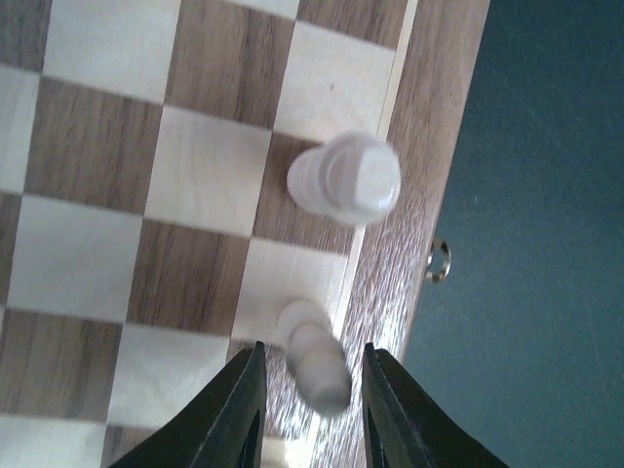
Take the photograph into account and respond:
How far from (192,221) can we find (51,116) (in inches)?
1.72

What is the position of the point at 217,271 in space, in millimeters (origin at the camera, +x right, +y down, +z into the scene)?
(-27, 10, 109)

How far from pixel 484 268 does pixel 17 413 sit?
0.16 m

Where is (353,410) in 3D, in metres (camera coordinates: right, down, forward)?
(0.013, 0.057, 0.124)

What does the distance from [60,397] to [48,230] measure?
0.05 m

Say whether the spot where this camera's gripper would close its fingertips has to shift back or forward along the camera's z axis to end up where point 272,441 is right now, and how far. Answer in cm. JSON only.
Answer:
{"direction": "forward", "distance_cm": 2.4}

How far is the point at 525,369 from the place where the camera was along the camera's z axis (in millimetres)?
160

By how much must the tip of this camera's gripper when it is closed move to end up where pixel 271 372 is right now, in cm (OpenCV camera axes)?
(-1.3, 0.8, 2.1)

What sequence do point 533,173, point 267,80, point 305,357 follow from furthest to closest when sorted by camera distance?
point 533,173 > point 267,80 > point 305,357

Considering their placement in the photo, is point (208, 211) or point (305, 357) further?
point (208, 211)

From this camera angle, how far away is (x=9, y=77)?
9.4 cm

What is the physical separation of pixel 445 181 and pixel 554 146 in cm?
6.5

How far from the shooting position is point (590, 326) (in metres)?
0.16

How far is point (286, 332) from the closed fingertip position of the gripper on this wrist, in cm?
1.7

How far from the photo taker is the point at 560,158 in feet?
0.49

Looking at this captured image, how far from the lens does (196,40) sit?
0.10 metres

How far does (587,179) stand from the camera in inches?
6.02

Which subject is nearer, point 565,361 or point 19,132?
point 19,132

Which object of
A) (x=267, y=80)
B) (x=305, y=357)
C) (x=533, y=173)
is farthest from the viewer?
(x=533, y=173)

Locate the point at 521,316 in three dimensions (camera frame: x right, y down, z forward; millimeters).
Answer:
(85, 33, 156)

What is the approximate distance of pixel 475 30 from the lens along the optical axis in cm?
11.3

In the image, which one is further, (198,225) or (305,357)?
(198,225)

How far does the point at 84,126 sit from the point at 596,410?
0.23m

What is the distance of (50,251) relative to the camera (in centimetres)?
10.1

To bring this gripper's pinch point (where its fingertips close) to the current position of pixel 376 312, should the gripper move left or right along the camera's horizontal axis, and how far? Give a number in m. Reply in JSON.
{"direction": "right", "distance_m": 0.019}

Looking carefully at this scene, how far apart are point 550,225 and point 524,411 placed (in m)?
0.08

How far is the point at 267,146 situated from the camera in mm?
107
